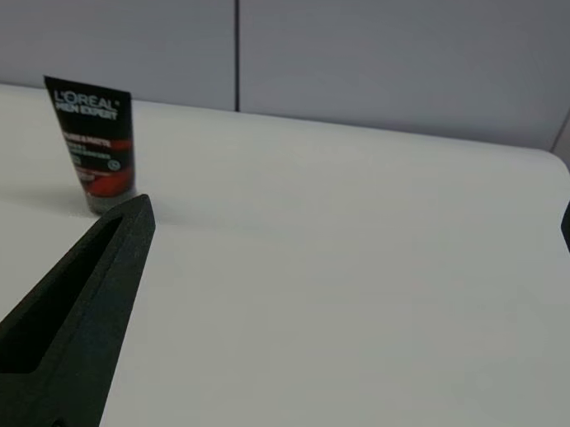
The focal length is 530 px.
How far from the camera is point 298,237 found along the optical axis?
0.503 metres

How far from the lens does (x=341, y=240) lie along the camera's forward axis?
1.654ft

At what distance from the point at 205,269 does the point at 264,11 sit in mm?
286

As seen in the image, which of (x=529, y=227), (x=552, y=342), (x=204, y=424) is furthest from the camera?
(x=529, y=227)

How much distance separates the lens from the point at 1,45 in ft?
2.089

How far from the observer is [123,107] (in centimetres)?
43.0

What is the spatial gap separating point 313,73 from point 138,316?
0.340m

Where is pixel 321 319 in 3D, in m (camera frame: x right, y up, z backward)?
(0.030, -0.087, -0.432)

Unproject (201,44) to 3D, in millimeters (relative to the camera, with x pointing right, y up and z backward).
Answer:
(-92, 188, -602)

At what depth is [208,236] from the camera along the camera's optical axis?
49.7cm

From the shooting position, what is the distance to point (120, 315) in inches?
4.19

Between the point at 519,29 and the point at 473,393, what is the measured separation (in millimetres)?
382

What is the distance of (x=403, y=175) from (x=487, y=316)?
0.199m

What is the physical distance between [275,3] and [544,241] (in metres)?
0.367

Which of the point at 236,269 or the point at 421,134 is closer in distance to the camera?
the point at 236,269

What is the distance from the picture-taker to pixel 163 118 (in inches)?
25.26

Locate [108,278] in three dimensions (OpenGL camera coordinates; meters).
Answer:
(-0.033, -0.012, -0.101)

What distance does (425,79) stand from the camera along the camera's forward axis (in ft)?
1.983

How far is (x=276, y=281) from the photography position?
1.509 ft

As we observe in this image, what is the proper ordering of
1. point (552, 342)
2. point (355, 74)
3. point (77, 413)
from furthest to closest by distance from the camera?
point (355, 74) → point (552, 342) → point (77, 413)

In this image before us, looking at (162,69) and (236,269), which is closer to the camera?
(236,269)

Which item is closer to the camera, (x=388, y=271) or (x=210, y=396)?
(x=210, y=396)

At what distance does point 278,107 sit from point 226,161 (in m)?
0.109
